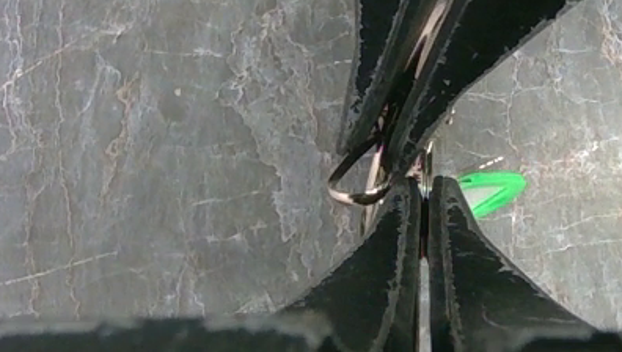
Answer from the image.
- Which of the spot at (x=269, y=40) and the spot at (x=401, y=30) is at the greater distance from the camera? Return JSON.
- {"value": "spot at (x=269, y=40)"}
- For this image, determine the depth of the spot at (x=46, y=148). Measure in centimeters. Return JSON.
- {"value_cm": 29.8}
- What's the distance to the spot at (x=263, y=293) from the camera position (centimeters)? Return JSON.
- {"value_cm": 27.2}
- Looking at this photo, what's the depth of the spot at (x=40, y=286) (centimeters)? Return JSON.
- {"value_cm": 28.9}
- How much distance separates the camera from the spot at (x=445, y=3) (centimeters)? Return JSON.
- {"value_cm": 11.2}
